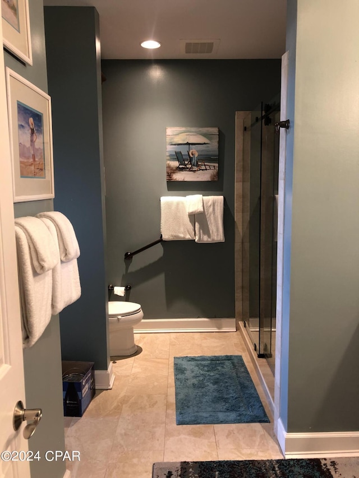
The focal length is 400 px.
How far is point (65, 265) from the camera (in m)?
1.576
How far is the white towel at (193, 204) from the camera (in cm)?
363.1
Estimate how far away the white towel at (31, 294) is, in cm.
126.8
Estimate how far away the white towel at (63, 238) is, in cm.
155.9
